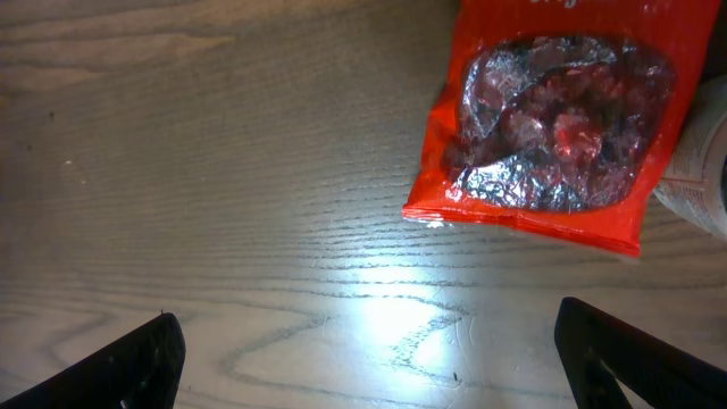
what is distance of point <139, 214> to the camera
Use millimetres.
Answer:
265 mm.
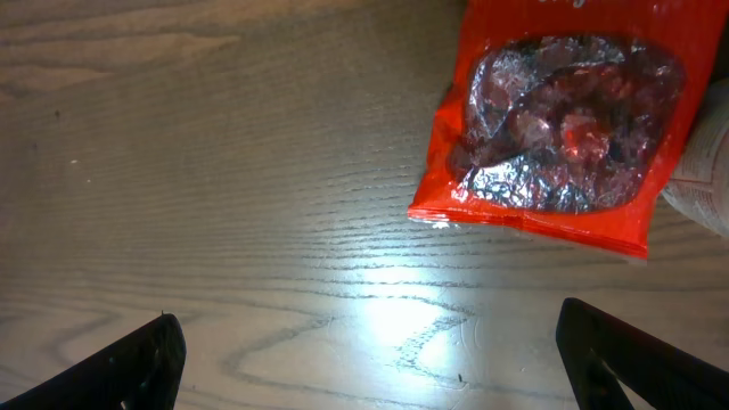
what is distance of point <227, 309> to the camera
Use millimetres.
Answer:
266 mm.
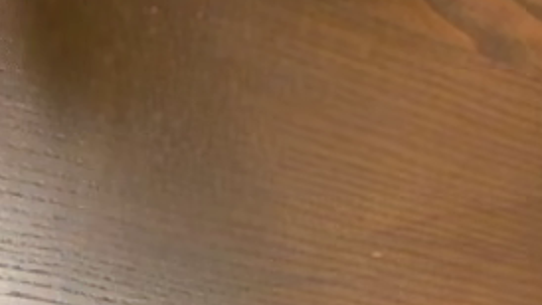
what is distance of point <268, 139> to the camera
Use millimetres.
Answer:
223 mm.
